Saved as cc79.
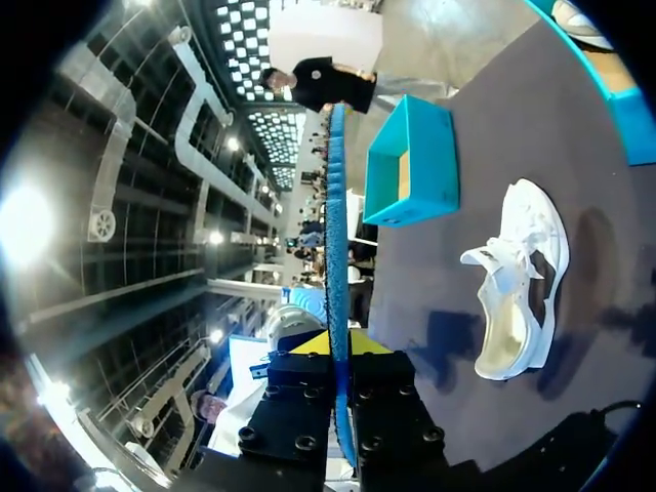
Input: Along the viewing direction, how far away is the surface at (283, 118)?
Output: about 6.45 meters
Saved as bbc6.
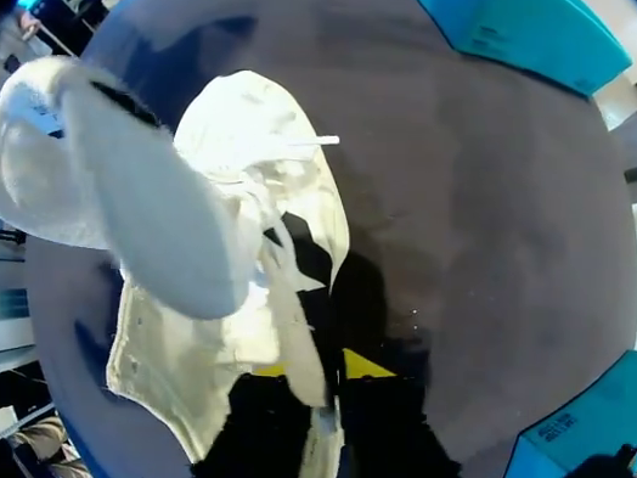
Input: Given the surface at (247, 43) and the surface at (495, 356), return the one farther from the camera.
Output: the surface at (247, 43)
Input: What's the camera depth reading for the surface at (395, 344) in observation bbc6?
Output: about 0.16 meters
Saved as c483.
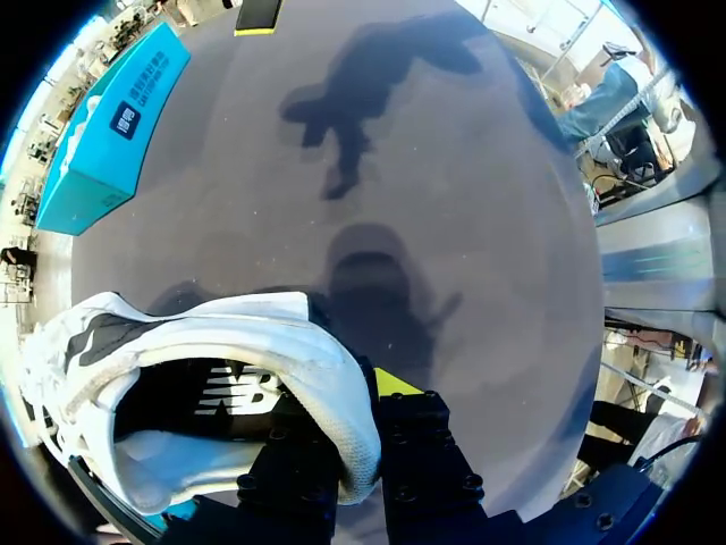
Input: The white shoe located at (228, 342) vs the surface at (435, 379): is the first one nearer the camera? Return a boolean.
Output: true
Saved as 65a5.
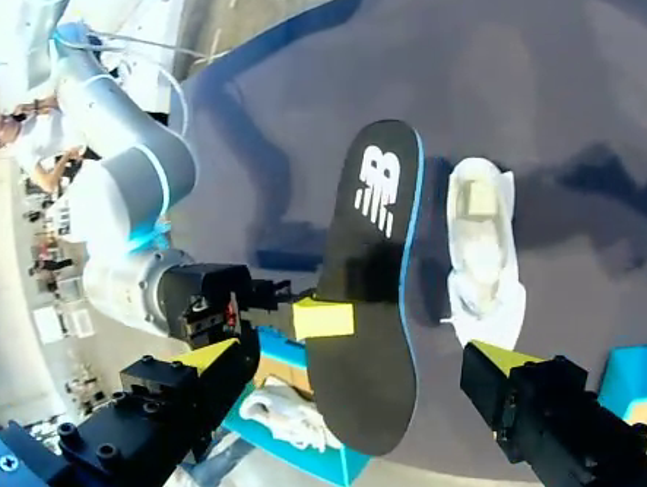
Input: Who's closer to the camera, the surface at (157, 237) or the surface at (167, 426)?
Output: the surface at (167, 426)
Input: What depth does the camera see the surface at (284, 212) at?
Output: about 0.61 meters
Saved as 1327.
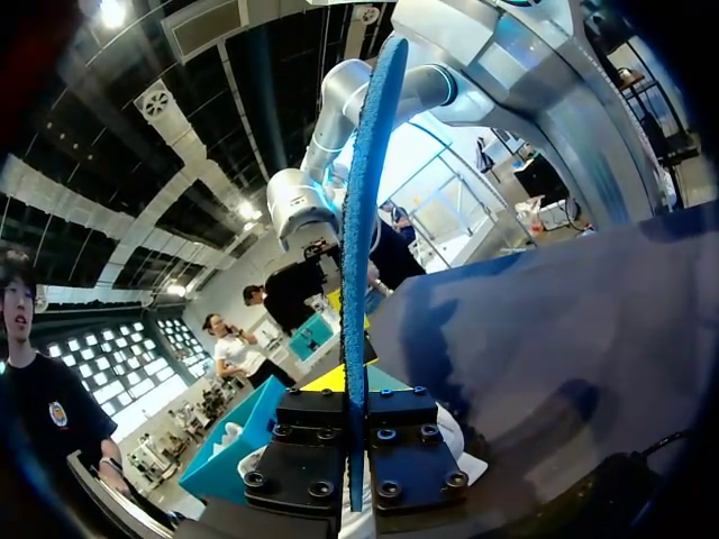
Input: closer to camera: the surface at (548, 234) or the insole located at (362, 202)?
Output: the insole located at (362, 202)
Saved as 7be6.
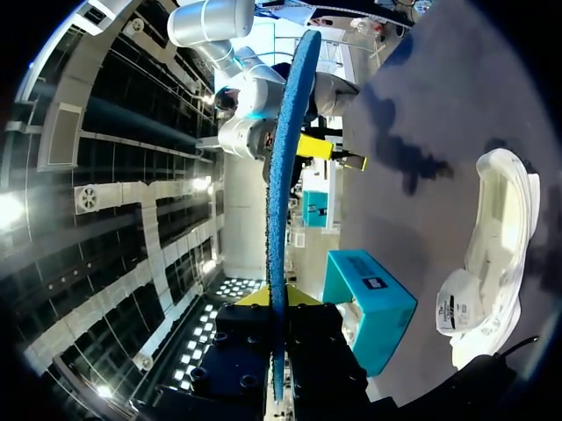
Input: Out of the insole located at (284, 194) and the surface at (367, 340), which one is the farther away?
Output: the surface at (367, 340)
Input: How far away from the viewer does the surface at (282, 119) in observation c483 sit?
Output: about 0.22 meters
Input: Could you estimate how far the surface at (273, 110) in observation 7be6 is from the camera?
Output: about 0.38 meters
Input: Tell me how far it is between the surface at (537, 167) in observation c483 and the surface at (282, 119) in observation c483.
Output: about 0.31 meters
